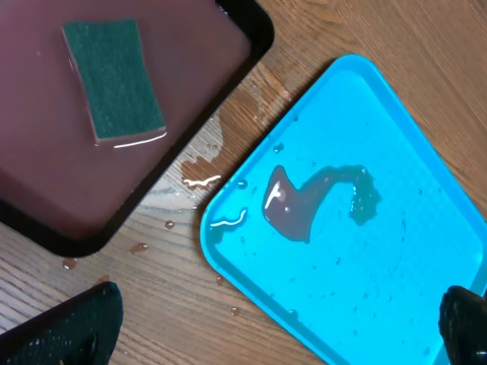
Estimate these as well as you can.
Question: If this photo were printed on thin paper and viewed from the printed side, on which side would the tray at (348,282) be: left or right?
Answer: right

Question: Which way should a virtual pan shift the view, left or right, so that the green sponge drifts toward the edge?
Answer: right

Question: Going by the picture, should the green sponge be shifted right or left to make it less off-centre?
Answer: right

